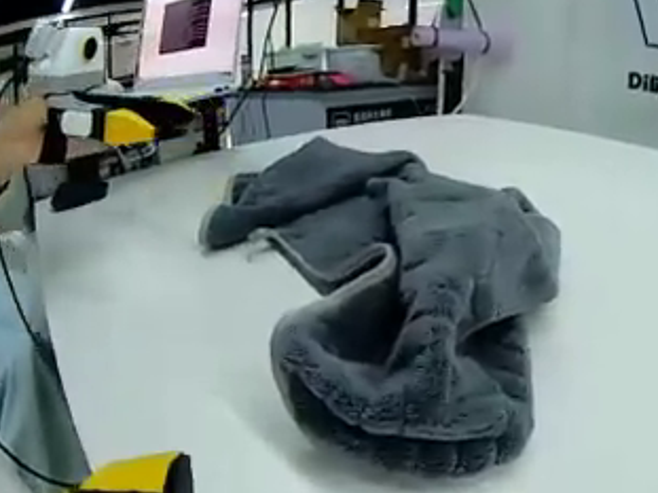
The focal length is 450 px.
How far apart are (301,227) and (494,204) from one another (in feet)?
0.76

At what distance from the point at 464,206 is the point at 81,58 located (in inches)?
15.78

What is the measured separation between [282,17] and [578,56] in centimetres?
371.9

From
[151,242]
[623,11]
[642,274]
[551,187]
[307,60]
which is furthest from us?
[307,60]

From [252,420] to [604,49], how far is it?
274.3cm

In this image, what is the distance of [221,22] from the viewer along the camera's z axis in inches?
29.97

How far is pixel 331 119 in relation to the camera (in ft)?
7.87

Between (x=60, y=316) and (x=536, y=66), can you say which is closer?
(x=60, y=316)

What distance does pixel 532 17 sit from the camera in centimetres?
233.5

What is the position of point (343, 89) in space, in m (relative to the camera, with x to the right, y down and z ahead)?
(0.057, -0.870, 2.397)

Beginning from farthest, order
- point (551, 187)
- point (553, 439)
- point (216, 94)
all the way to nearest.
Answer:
point (216, 94) → point (551, 187) → point (553, 439)

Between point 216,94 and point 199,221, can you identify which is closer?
point 199,221

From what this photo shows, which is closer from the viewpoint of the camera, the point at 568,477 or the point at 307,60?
the point at 568,477

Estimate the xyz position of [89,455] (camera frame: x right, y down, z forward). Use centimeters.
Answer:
(-13.5, 10.8, 19.7)

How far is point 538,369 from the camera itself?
23.6cm

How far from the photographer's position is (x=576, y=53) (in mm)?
2203

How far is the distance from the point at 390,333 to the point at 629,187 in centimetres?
57.0

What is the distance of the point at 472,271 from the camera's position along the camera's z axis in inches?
7.76

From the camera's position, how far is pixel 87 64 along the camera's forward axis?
1.278 feet

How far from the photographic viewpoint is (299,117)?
2.49 m

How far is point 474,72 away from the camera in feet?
9.01

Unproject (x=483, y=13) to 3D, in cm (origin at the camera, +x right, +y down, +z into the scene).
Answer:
(95.4, -157.2, 256.7)

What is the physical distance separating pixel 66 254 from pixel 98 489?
0.45m
